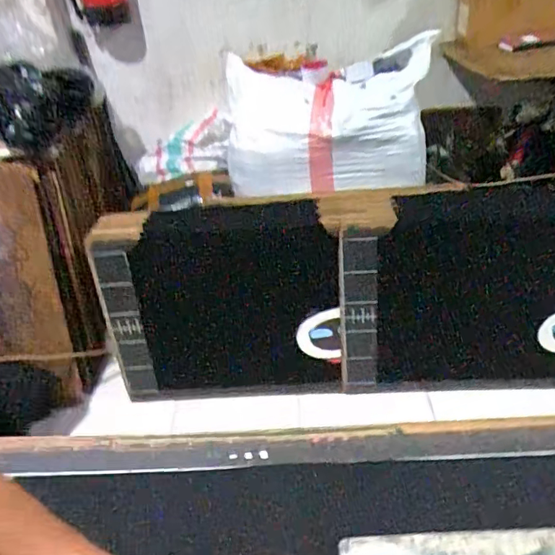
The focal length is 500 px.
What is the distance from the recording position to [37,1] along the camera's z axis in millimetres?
1736

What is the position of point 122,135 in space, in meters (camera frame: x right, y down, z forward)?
(-0.667, -0.608, 2.143)

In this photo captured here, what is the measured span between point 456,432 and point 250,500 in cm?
24.1

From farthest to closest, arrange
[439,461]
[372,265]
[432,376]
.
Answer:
[432,376], [372,265], [439,461]

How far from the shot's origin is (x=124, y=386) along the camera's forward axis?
1.705 m

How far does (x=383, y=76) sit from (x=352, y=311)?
68.9 centimetres

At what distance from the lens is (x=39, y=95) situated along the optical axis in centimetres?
146.5

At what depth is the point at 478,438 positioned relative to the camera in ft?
1.802

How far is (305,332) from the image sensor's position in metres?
1.558

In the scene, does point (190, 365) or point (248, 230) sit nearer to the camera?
point (248, 230)

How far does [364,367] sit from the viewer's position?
1597mm

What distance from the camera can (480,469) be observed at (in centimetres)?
52.6

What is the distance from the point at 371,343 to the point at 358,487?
1.053 meters

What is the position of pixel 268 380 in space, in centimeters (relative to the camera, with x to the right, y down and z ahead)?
(-3.0, 34.0, 165.3)

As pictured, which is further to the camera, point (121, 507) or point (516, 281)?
point (516, 281)

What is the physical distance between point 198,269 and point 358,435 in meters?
1.008

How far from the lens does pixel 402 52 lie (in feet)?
4.742

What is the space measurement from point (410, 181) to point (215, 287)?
0.661m

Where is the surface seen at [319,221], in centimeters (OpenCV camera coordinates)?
(12.0, -16.1, 143.1)

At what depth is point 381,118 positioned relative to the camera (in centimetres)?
139.1

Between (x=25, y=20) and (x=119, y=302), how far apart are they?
103.3 cm

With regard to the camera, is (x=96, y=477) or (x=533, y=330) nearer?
(x=96, y=477)

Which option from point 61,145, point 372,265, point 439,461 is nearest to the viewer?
point 439,461
